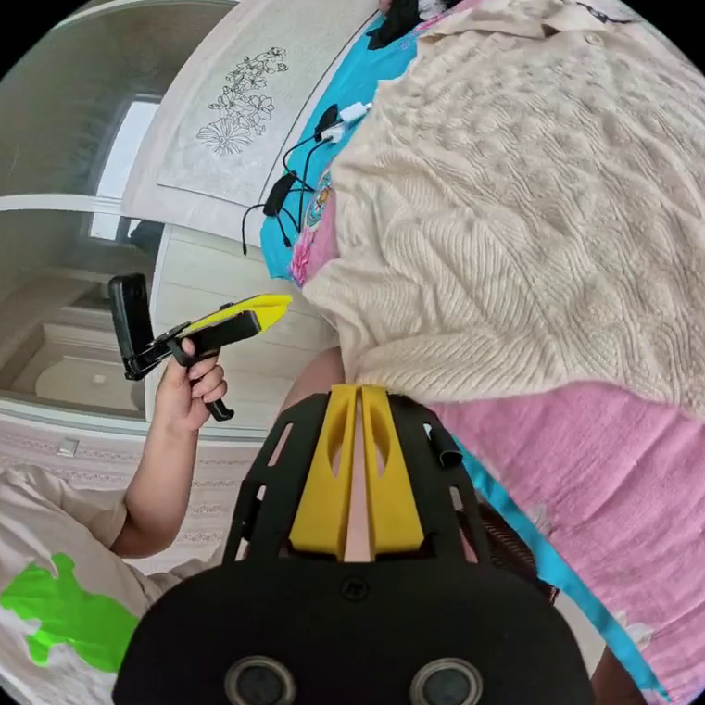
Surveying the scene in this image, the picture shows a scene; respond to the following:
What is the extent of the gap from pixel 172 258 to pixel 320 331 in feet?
2.138

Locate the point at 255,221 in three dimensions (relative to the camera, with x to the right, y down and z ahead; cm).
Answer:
(-27.0, -37.2, 65.9)

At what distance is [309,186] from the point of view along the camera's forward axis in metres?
0.439

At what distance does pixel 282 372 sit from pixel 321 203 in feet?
2.782

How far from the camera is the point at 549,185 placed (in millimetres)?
98

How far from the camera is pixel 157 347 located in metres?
0.223

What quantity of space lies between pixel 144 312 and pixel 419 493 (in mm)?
310

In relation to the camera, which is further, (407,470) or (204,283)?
(204,283)

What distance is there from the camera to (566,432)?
0.312ft

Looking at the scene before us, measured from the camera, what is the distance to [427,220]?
0.571 ft

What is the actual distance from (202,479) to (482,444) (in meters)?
1.201

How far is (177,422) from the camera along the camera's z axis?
245 millimetres

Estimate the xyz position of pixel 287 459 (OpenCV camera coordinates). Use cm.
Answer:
(-2.1, 3.4, 7.6)

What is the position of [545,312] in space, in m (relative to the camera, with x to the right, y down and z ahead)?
(0.092, -0.021, 0.104)

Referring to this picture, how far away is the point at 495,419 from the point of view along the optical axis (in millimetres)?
131

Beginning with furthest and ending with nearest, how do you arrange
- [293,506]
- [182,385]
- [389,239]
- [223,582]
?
1. [182,385]
2. [389,239]
3. [293,506]
4. [223,582]

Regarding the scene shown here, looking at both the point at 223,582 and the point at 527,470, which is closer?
the point at 223,582

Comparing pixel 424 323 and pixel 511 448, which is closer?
pixel 511 448

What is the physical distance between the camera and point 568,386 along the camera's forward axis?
9.6 cm

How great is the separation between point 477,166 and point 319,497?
203 millimetres

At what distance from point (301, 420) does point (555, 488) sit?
0.136 metres

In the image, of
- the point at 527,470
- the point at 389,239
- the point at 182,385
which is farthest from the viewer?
the point at 182,385

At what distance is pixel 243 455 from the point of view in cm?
114.1
